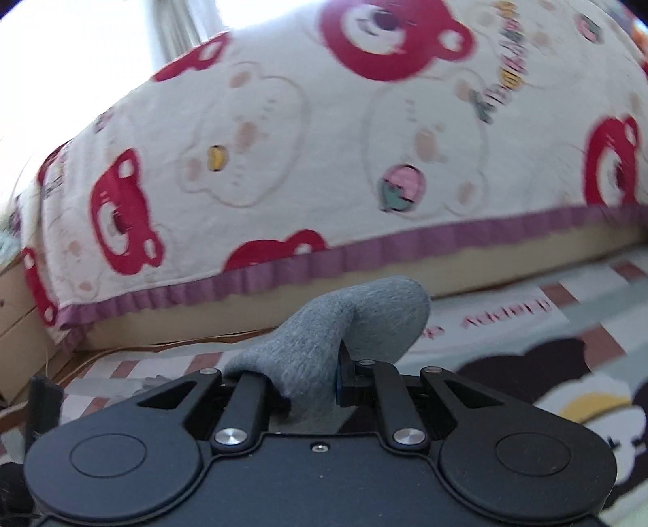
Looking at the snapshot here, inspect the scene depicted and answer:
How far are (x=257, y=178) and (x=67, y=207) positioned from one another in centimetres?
52.2

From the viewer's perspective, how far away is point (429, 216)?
1.375ft

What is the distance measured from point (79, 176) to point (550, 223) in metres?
0.950

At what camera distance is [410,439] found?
0.179 feet

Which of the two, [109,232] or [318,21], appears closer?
[318,21]

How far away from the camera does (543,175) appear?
34.9cm

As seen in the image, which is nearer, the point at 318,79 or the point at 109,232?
the point at 318,79

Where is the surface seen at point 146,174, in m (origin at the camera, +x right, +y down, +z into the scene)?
(-0.310, -0.192, 0.462)

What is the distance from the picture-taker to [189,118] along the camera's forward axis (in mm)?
420

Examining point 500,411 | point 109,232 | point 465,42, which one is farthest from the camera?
point 109,232

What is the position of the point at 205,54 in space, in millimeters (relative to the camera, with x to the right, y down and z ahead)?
(-195, -398, 392)

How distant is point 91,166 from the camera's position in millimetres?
487

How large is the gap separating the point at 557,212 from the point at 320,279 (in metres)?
0.425

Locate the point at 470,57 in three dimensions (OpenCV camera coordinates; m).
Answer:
(0.229, -0.329, 0.308)

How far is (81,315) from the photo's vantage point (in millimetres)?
533

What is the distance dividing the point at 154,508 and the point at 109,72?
2.298 m

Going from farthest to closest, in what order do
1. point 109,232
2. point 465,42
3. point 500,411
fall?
point 109,232 > point 465,42 > point 500,411

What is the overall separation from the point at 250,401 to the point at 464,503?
55 millimetres

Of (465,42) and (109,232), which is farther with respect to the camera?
(109,232)

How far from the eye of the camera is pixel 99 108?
1.182m

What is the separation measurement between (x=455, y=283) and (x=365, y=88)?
333mm

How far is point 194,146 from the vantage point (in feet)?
1.415

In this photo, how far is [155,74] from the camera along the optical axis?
0.421 m
